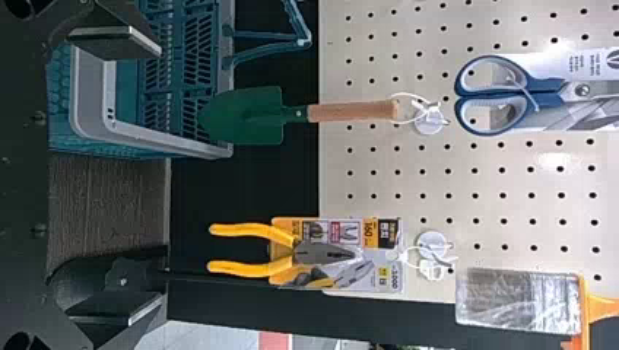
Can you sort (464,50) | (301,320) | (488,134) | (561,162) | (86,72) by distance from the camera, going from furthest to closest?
(301,320), (464,50), (561,162), (488,134), (86,72)

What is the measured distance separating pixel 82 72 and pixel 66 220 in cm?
22.1

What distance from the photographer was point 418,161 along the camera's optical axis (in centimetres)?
38.9

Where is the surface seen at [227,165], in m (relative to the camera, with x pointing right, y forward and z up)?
(-0.138, 0.500, 0.013)

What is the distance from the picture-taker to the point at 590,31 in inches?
14.37

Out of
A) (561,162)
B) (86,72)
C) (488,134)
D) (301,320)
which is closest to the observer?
(86,72)

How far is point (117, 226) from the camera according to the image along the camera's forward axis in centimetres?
43.4

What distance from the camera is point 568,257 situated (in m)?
0.344

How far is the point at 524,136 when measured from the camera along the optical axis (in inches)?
14.10

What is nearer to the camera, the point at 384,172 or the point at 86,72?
the point at 86,72

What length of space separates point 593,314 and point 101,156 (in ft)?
1.792

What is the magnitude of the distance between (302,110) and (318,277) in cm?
17.3

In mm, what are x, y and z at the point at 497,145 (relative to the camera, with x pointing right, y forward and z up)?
(211, 365, 33)

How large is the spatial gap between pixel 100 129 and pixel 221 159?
10.39 inches

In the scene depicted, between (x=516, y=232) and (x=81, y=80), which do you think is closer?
(x=81, y=80)

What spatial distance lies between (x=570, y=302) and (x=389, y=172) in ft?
0.699

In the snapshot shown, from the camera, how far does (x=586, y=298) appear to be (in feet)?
0.822

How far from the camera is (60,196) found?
363 millimetres

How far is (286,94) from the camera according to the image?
482 millimetres

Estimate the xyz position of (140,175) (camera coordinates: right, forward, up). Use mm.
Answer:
(-263, 478, -3)

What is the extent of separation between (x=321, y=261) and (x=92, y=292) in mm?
305

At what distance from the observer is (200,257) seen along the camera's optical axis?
1.673 feet

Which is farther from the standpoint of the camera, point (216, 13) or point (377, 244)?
point (216, 13)
